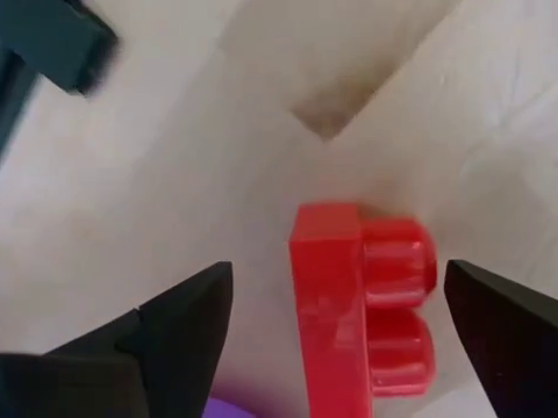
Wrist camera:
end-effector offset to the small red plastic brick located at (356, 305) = 0.2 in to the right, 0.1 in down and 0.4 in back
